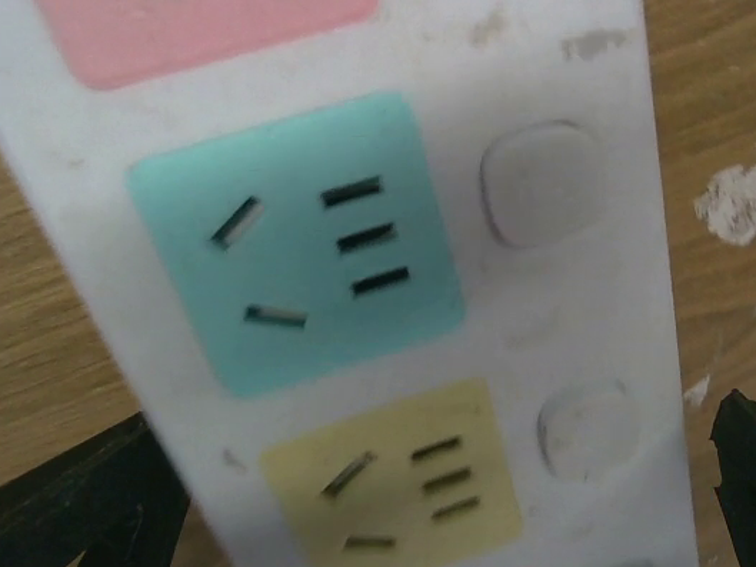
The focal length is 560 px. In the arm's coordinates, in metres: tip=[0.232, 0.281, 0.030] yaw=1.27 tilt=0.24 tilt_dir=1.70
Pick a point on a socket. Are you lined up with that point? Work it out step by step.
Socket: at (349, 226)
Going straight down, the gripper lands at: (452, 434)
Error right in the image ≈ -0.015 m
Error up in the image ≈ 0.042 m
Image right, in the arm's axes = (cos(yaw), sin(yaw)) = (cos(1.27), sin(1.27)) = (0.296, 0.955)
Image up, in the arm's axes = (-sin(yaw), cos(yaw)) = (-0.955, 0.296)
Move = error right × image right + error up × image up = -0.015 × (0.296, 0.955) + 0.042 × (-0.955, 0.296) = (-0.045, -0.002) m
New position = tip + move = (0.232, 0.281) + (-0.045, -0.002) = (0.187, 0.279) m
Length of the move = √((-0.045)² + (-0.002)²) = 0.045 m
Lined up (within 0.02 m)? 0.045 ≥ 0.02, so no
